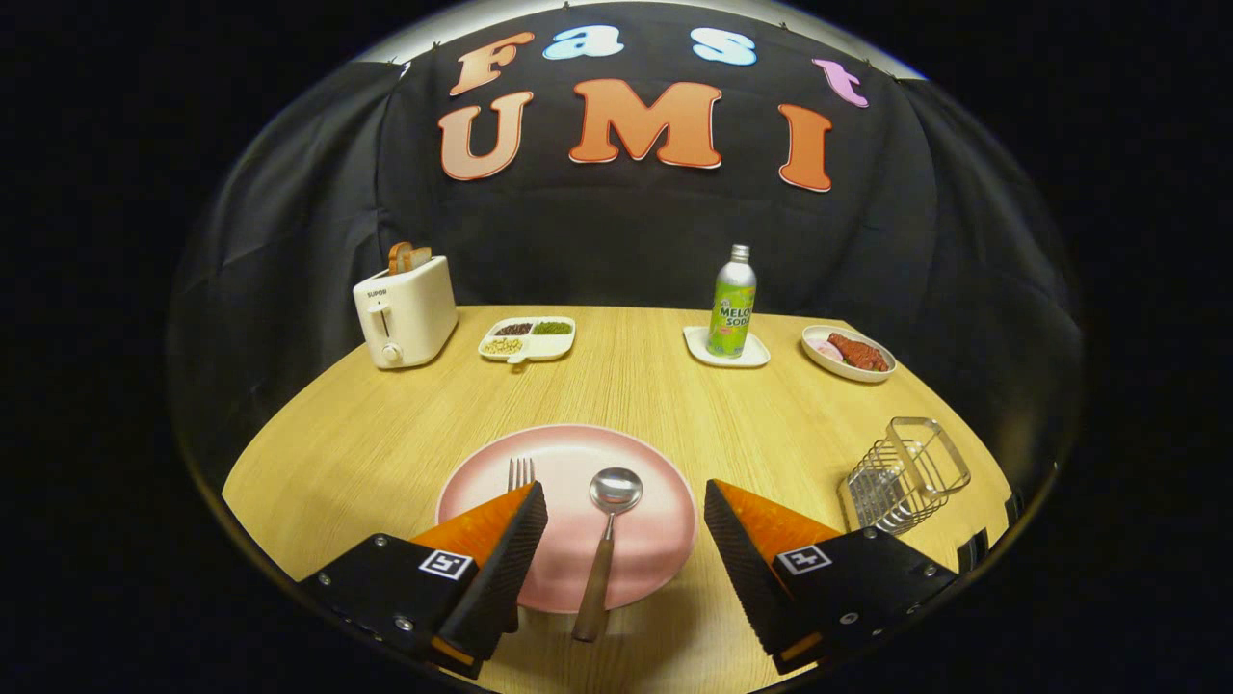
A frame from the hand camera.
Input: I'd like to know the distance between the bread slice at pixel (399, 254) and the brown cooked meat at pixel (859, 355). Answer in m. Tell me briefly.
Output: Looks like 0.842m.
